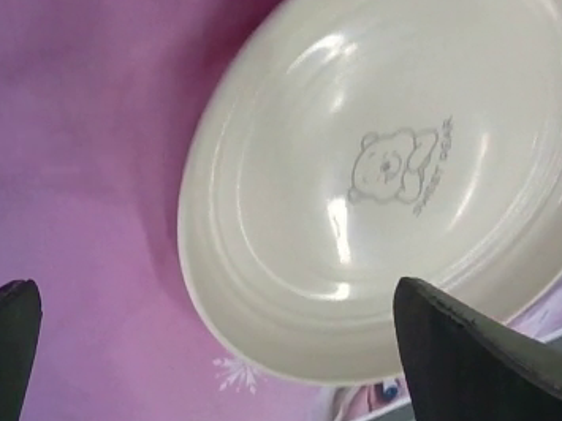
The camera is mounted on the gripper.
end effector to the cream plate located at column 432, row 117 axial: 11cm
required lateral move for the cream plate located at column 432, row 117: Right
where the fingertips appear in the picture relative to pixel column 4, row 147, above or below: Below
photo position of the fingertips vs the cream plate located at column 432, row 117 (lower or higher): Lower
